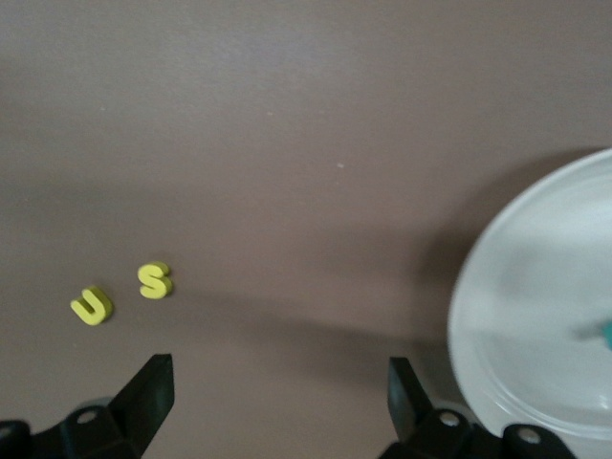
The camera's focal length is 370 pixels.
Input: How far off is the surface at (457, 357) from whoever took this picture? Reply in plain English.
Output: The surface at (457, 357) has a depth from the camera of 214 mm.
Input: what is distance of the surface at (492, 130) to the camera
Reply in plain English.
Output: From where the picture was taken, the surface at (492, 130) is about 208 mm away.
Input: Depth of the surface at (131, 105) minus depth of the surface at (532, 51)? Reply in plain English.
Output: The difference in camera distance, the surface at (131, 105) minus the surface at (532, 51), is 41 mm.
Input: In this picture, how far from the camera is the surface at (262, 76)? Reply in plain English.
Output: From the lens, the surface at (262, 76) is about 221 mm away.
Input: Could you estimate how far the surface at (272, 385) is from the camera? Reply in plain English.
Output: The camera sees the surface at (272, 385) at a depth of 266 mm.
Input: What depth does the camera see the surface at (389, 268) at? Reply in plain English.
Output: Along the camera's viewing axis, the surface at (389, 268) is 234 mm out.
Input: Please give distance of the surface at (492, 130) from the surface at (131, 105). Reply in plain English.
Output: The real-world distance between the surface at (492, 130) and the surface at (131, 105) is approximately 222 mm.
